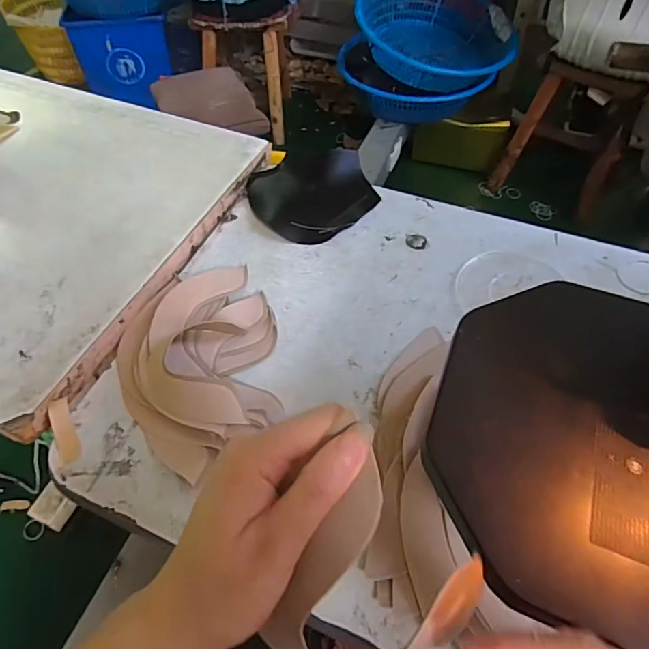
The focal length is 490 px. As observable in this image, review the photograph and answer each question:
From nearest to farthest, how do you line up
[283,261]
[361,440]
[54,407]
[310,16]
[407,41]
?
[361,440] → [54,407] → [283,261] → [407,41] → [310,16]

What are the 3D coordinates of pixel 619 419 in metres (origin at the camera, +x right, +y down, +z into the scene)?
(0.188, 0.060, 0.328)

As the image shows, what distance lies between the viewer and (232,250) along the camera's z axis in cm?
64.8

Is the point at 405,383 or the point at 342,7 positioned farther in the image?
the point at 342,7

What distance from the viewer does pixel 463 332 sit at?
14.28 inches

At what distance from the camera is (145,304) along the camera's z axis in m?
0.580

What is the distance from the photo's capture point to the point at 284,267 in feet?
2.076

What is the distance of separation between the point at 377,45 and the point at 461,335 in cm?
150.4

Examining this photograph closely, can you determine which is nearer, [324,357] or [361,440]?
[361,440]

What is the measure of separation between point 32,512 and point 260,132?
1046 mm

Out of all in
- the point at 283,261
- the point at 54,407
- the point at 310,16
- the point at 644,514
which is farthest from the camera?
the point at 310,16

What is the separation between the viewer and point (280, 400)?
52.1cm

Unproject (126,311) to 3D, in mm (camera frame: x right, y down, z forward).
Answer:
(-232, -16, 560)

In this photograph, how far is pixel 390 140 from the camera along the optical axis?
1.616 m

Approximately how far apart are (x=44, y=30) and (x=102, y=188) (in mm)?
2090

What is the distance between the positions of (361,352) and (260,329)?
119 mm

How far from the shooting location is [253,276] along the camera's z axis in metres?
0.620

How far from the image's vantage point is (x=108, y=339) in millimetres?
543

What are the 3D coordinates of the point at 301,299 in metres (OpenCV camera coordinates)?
(-0.029, -0.032, 0.603)

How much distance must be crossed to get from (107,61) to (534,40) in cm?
159.0

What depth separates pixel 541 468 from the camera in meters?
0.310

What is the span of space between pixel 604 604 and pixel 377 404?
275 millimetres

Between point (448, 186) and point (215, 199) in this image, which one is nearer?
point (215, 199)
